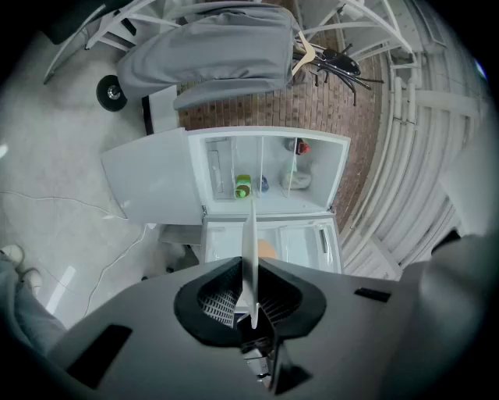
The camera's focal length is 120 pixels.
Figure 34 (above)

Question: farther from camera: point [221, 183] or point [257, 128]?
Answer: Point [221, 183]

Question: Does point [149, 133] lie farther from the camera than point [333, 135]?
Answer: Yes

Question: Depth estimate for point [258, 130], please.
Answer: 46.8cm

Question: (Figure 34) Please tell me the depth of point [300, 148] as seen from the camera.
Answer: 61.4cm

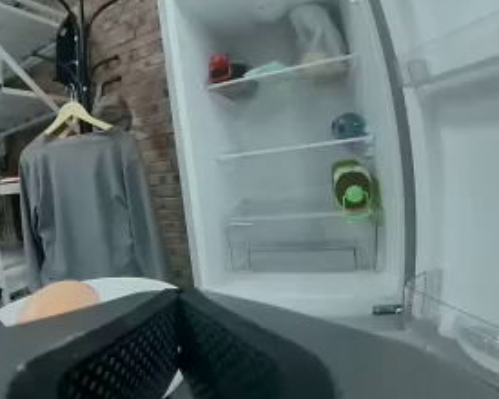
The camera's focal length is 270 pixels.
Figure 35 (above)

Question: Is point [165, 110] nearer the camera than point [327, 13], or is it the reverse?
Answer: Point [327, 13]

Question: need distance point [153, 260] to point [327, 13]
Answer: 89.3cm

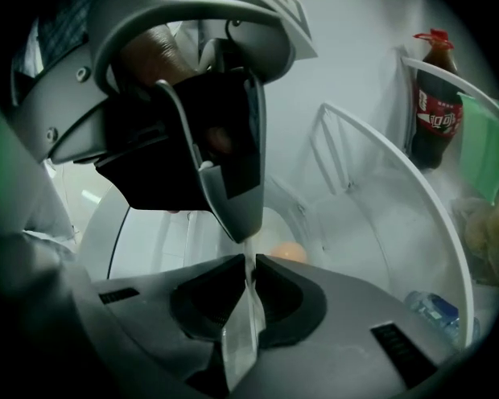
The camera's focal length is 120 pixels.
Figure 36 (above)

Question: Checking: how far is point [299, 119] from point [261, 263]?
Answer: 20.1cm

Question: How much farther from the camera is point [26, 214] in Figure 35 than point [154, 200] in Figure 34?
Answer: 20.1cm

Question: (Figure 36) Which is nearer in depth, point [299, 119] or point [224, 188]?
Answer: Point [224, 188]

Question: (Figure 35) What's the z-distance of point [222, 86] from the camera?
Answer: 72.7cm

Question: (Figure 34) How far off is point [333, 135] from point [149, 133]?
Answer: 139.8cm

